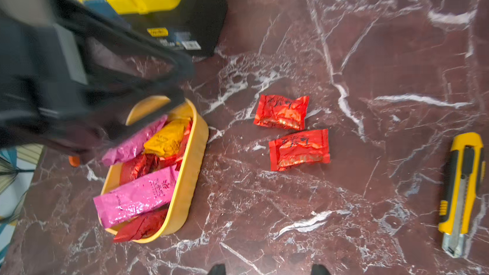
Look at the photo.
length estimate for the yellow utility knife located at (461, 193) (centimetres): 15.5
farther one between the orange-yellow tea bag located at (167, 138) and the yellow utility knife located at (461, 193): orange-yellow tea bag
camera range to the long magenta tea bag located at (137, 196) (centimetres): 33.3
